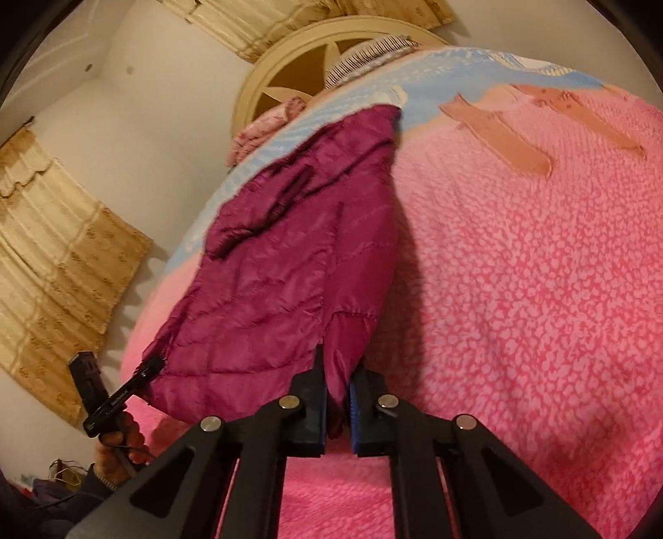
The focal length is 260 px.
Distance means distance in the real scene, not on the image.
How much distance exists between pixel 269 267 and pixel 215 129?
223.9 cm

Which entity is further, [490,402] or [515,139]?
[515,139]

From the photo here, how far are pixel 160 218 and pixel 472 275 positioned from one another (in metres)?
2.271

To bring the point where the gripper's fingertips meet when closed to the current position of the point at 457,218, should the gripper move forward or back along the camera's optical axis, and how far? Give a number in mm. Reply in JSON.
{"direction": "forward", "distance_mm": 36}

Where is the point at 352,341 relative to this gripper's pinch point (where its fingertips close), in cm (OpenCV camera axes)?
(0.7, -1.2, -1.8)

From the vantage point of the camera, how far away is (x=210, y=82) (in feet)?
4.596

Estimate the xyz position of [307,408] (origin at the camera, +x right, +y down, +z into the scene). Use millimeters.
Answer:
(-9, 42, 80)

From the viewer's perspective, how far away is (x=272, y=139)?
1.146 meters

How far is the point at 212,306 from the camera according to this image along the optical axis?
31.8 centimetres

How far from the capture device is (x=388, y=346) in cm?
15.3

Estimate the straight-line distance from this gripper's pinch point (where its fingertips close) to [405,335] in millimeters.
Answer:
49

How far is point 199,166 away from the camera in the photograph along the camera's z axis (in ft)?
6.773

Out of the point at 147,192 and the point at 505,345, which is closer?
the point at 505,345

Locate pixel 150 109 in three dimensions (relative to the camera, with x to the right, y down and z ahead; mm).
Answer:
(-1770, -1697, 1507)

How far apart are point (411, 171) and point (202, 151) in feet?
8.012

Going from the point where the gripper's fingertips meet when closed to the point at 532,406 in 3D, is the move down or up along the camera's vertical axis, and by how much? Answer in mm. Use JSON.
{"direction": "down", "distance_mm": 20}

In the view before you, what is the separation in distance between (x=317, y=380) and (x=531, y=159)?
23.4cm

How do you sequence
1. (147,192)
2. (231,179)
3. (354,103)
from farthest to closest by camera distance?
(147,192)
(231,179)
(354,103)

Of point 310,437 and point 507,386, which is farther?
point 507,386

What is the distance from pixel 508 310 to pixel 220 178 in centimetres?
261.2

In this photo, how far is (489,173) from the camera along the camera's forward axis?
6.63 inches

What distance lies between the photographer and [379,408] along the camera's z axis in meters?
0.076

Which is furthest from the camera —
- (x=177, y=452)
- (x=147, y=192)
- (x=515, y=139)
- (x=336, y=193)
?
(x=147, y=192)

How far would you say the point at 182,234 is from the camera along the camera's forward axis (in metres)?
1.882

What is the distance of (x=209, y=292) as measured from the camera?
0.348 meters

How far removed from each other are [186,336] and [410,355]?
1.040ft

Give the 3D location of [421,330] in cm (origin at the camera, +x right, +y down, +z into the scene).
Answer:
(5.3, 2.7, 14.5)
